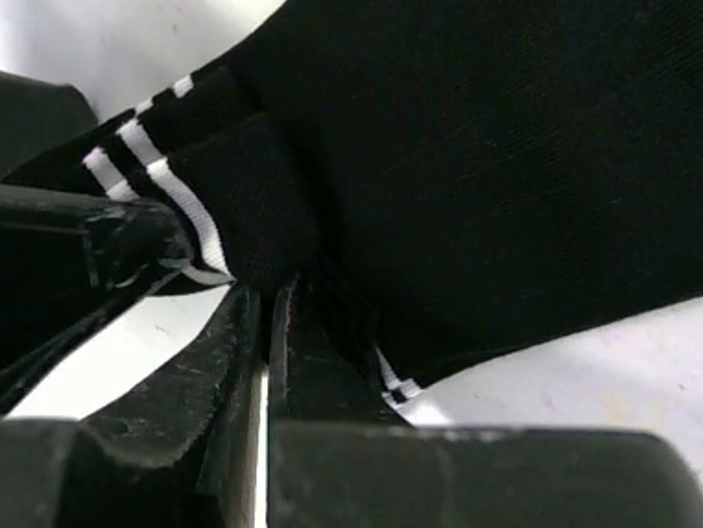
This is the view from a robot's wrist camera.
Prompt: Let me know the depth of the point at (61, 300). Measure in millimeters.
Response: 115 millimeters

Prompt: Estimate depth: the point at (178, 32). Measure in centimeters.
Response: 14.7 centimeters

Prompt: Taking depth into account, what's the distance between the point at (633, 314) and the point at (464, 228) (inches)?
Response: 1.2 inches

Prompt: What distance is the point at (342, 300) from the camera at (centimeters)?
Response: 14.5 centimeters

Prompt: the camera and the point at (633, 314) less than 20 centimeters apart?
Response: yes

